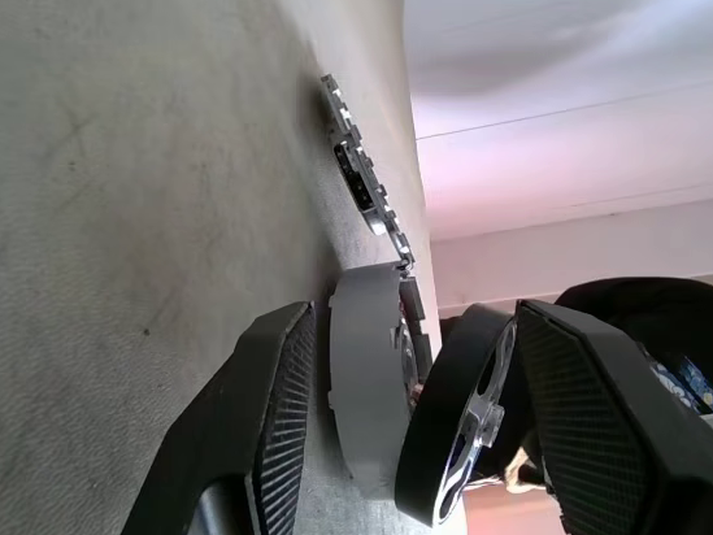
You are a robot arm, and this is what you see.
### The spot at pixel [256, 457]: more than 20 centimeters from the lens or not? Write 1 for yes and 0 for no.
0

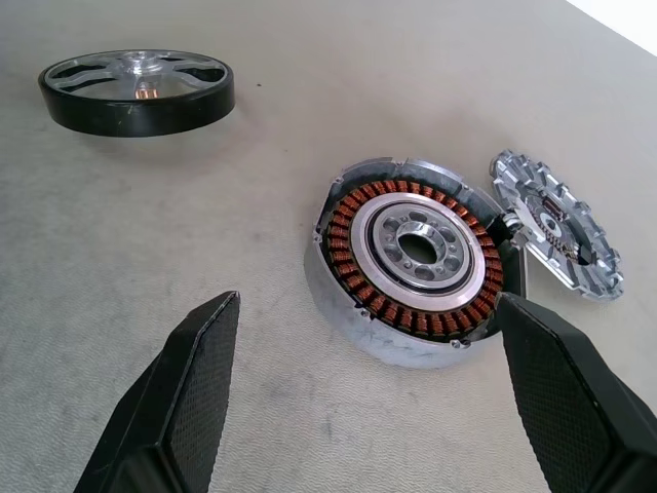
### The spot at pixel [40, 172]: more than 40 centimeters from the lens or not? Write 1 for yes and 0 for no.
0

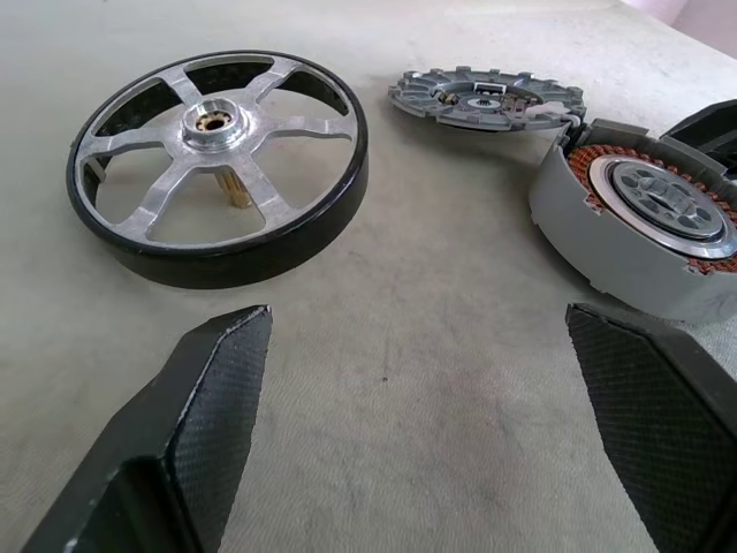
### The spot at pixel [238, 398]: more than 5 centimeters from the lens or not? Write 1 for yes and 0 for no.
1

